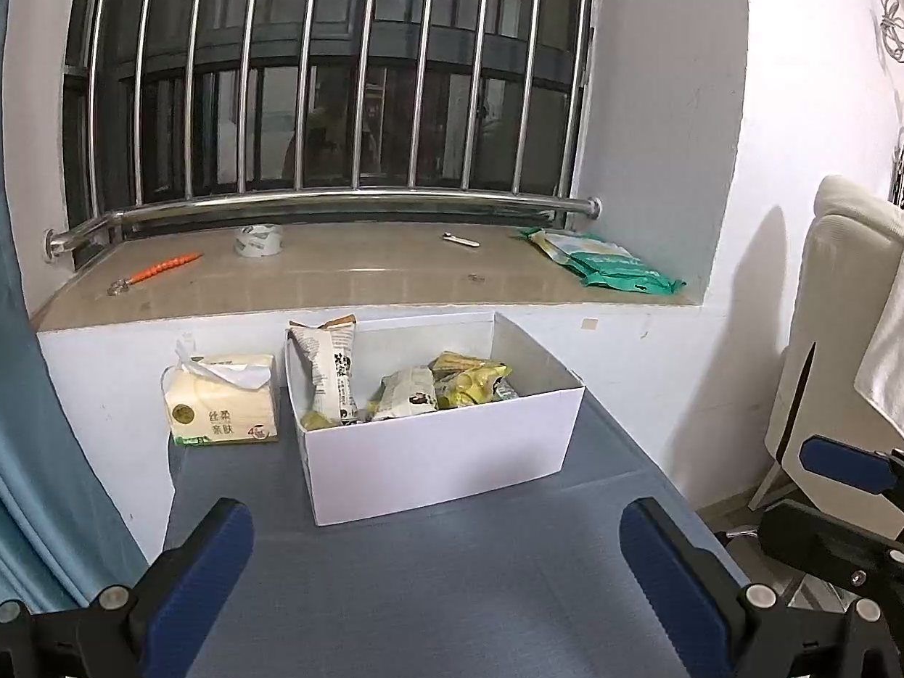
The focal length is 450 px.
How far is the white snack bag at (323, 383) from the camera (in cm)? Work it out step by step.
Actual size ≈ 10.5 cm
Endpoints: (322, 325), (324, 416)
Size in the image = √((324 - 322)² + (416 - 325)²) = 91 px
Depth = focal length · actual size / size in the image = 450 · 10.5 / 91 = 51.9 cm
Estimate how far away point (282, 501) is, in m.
0.433
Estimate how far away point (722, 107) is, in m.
0.607
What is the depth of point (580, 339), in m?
0.718
